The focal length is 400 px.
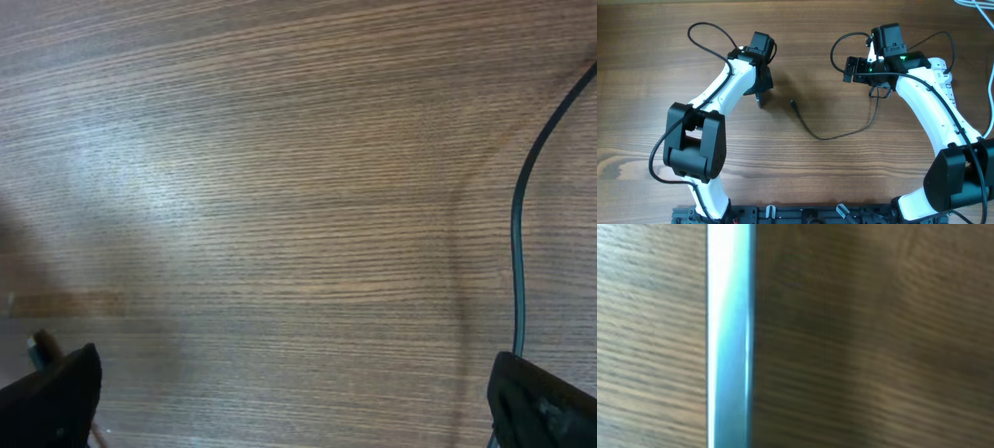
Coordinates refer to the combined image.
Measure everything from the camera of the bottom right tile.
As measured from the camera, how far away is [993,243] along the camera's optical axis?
5.44 inches

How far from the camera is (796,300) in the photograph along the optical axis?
0.450ft

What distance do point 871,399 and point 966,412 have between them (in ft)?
0.11

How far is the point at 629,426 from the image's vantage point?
0.14 m

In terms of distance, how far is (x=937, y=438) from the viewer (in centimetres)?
14.7

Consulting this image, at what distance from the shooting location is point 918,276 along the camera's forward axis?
0.14 metres

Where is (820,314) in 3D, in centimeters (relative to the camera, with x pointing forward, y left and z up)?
(13.8, -0.8, 0.7)

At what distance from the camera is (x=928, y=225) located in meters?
0.14

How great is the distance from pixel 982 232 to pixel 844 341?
0.06 metres

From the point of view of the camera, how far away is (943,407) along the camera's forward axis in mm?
145

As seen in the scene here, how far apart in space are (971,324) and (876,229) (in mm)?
44

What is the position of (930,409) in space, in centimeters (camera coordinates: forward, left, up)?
(14.5, -4.6, -2.6)

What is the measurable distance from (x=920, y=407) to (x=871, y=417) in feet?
0.06

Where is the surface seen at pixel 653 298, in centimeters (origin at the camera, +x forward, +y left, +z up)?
(13.4, 5.0, 1.3)

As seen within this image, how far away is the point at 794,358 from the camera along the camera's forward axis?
0.14m

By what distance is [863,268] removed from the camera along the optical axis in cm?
13.7

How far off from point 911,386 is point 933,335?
19 mm

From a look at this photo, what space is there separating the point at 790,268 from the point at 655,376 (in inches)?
2.40
